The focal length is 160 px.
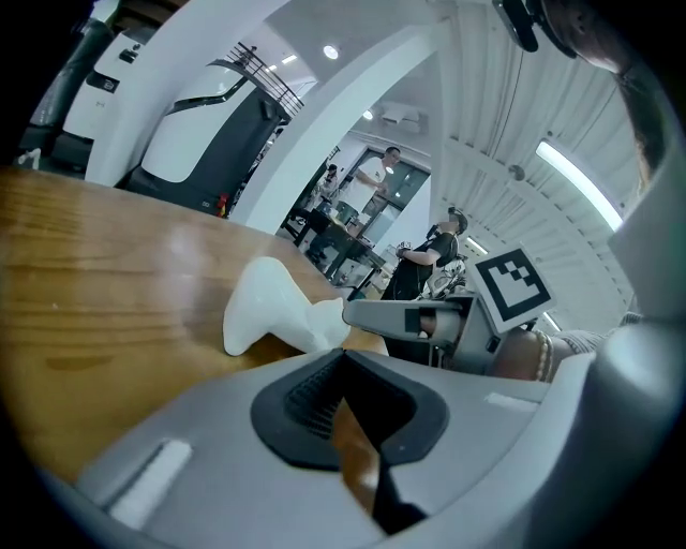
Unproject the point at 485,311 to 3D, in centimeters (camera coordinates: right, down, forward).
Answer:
(10.4, 2.9, 9.4)

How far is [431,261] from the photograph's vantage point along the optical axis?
1.153 metres

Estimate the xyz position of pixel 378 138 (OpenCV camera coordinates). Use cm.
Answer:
(156.4, -568.7, 564.0)

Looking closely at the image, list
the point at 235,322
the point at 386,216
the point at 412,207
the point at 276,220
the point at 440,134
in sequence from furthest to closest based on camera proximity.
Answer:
the point at 386,216 → the point at 412,207 → the point at 440,134 → the point at 276,220 → the point at 235,322

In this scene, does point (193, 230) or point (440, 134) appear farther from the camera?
point (440, 134)

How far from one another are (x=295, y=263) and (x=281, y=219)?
0.624 metres

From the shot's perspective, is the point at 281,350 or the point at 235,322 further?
the point at 281,350

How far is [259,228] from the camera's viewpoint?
2.773 feet

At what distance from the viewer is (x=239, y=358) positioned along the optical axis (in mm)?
127

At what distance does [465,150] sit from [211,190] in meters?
2.968

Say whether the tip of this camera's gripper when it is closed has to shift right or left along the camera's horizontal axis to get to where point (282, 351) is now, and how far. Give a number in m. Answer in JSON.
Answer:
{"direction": "left", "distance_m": 0.076}

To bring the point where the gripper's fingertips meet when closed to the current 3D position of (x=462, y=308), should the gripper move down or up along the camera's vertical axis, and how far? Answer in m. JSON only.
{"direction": "up", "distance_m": 0.025}

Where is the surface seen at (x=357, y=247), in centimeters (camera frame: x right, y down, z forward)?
(11.3, -18.5, 117.3)

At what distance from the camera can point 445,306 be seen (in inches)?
4.55

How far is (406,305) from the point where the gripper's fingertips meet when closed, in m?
0.056

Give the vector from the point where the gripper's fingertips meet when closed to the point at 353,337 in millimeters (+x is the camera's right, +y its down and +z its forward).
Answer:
(13, 71, 185)

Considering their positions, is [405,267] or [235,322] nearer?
[235,322]

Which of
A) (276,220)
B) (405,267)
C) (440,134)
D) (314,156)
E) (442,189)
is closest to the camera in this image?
(314,156)

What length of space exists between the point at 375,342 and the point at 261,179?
3.020ft

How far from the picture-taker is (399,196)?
18.611ft

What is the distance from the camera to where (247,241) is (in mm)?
323

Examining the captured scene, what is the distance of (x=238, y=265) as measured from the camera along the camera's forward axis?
24.1cm

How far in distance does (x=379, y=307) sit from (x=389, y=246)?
5.529m

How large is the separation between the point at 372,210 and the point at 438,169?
3988 millimetres

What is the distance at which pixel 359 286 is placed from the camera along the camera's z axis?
6.868ft

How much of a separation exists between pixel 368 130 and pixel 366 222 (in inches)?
168.90

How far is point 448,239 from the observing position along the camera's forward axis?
1.134 meters
